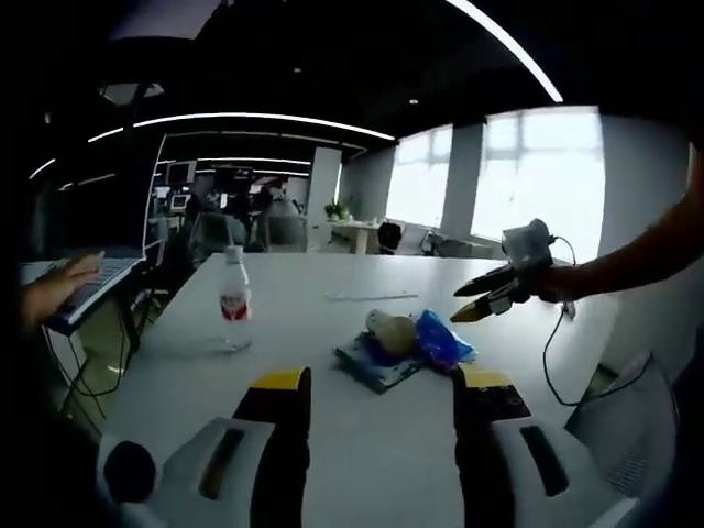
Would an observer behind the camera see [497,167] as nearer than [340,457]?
No

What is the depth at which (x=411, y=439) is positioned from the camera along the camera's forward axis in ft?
0.74

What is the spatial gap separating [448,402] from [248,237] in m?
2.34

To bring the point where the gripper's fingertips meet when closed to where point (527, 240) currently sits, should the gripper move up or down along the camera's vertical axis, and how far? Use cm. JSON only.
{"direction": "up", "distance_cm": 9.4}

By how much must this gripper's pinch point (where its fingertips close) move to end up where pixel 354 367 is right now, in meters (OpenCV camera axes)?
(-0.028, 0.099, 0.214)

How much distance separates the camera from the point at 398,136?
434.9cm

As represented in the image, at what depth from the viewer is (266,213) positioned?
6.131 ft

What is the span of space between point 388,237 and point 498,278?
8.037 feet

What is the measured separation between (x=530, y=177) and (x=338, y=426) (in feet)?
9.72

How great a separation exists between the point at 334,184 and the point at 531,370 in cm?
592.4

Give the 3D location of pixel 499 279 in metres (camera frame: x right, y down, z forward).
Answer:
(0.217, 0.014, 0.362)

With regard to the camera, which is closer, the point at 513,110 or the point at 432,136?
the point at 513,110

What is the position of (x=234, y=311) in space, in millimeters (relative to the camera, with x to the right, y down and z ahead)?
(-219, 63, 315)

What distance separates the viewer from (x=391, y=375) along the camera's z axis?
34.0 centimetres

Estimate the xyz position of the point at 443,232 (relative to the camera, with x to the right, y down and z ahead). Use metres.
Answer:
(1.079, -0.604, 3.473)

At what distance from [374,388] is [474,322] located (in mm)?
378

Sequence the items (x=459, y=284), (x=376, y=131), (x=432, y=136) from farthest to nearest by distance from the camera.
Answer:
(x=376, y=131)
(x=432, y=136)
(x=459, y=284)

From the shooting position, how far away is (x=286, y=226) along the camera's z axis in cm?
194.0

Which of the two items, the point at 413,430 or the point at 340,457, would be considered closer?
the point at 340,457

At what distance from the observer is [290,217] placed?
1.93m

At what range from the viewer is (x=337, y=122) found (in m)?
3.65

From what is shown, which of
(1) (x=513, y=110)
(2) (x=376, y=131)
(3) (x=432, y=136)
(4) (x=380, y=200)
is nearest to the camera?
(1) (x=513, y=110)

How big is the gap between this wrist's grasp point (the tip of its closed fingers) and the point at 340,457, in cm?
16.9

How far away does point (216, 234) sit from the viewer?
6.271ft

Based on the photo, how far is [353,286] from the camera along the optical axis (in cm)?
75.3

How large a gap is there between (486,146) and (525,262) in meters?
3.26

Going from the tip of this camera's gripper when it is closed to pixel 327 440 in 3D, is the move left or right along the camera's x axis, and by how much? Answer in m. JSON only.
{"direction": "left", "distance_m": 0.052}
